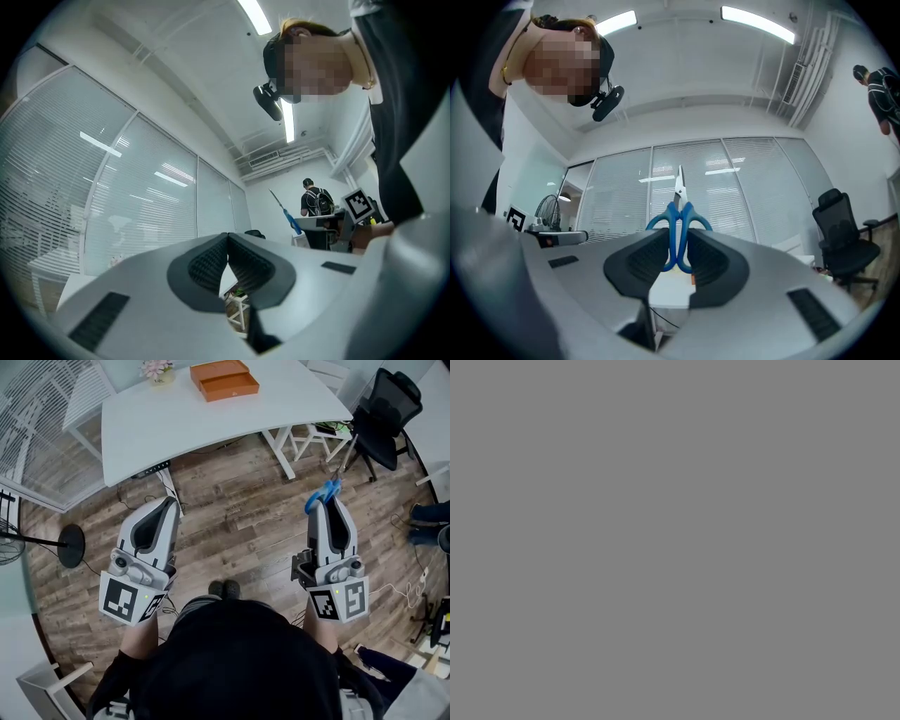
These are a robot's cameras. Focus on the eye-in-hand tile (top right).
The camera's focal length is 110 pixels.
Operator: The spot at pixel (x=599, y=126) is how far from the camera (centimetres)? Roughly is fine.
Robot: 229 centimetres
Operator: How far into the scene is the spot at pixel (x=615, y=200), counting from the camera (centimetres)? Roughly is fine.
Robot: 126 centimetres
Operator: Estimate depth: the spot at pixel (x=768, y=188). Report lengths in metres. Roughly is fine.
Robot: 1.09 metres
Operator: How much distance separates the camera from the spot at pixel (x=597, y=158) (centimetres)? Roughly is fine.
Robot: 167 centimetres
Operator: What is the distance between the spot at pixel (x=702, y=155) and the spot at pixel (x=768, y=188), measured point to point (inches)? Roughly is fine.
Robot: 39 inches
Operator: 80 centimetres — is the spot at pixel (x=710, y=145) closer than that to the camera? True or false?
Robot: False
